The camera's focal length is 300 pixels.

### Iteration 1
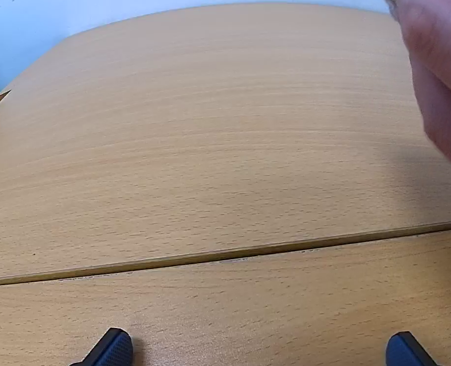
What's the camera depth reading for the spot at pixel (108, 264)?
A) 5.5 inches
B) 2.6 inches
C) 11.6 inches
A


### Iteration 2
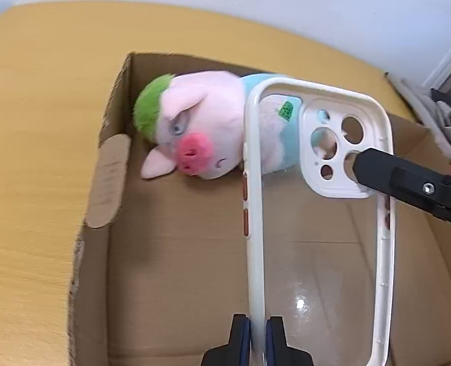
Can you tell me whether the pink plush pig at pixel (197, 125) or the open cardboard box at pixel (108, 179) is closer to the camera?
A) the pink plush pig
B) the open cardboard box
B

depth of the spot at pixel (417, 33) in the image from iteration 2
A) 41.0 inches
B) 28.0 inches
B


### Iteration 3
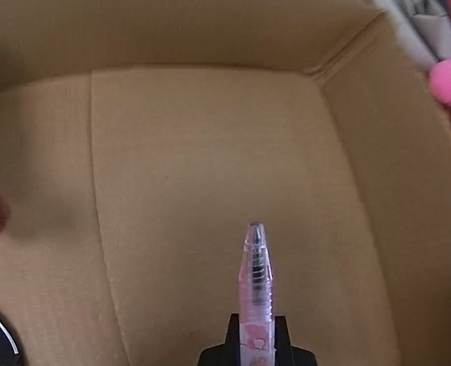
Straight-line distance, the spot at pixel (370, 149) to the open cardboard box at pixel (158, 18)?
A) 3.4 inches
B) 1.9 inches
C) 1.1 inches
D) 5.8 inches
D

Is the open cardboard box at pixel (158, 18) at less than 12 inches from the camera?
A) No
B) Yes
B

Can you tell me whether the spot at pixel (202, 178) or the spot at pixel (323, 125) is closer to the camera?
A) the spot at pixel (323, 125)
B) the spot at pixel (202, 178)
B

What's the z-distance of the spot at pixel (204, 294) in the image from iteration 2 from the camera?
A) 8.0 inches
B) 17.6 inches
A

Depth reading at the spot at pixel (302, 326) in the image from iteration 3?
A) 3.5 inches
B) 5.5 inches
B

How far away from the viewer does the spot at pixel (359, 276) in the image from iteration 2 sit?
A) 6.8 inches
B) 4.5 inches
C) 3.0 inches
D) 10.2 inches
D

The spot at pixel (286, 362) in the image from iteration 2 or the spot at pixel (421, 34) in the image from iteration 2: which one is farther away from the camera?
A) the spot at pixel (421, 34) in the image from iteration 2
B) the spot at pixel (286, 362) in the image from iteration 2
A

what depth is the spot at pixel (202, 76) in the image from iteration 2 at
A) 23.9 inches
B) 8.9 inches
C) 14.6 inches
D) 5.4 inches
B

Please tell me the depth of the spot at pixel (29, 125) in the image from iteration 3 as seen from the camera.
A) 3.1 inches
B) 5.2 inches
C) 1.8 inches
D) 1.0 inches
B

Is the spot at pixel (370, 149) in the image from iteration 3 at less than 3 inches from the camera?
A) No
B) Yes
A

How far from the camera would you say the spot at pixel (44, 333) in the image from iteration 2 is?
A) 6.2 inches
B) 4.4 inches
A

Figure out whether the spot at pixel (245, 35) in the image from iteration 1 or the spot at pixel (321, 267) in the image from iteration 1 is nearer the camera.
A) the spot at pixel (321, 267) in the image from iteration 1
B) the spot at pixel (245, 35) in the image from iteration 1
A

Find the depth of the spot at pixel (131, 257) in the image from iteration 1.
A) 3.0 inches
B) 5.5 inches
B

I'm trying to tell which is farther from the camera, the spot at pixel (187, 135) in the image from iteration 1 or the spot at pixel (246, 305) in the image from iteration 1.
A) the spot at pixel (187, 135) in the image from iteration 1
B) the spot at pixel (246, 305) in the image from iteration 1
A

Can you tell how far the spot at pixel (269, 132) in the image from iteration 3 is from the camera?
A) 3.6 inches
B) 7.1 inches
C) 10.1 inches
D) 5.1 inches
B

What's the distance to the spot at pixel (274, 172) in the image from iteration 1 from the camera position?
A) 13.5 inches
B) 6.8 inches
B

